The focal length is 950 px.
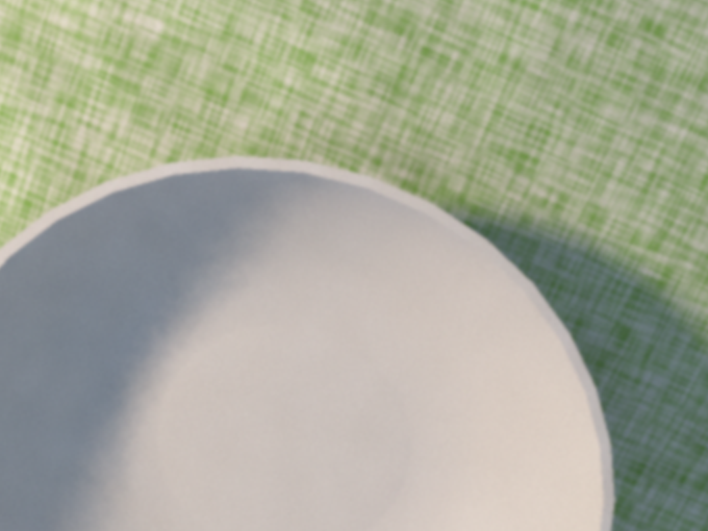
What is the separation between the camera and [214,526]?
0.31 metres

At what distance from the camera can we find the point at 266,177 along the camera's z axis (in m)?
0.25

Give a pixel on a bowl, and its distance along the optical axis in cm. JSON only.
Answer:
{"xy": [256, 403], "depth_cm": 29.9}

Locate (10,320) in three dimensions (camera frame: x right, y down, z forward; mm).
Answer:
(-94, 15, 273)

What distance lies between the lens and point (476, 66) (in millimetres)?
271

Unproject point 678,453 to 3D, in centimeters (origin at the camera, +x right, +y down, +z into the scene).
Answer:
(10.3, 6.0, 29.6)

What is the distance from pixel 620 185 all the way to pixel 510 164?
0.03 meters

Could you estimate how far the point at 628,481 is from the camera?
30.0 cm

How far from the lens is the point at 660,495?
0.984 feet

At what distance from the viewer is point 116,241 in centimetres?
27.0

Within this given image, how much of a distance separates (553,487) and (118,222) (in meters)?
0.14

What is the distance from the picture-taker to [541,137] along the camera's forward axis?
0.27 metres

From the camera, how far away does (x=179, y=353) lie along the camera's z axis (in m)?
0.30
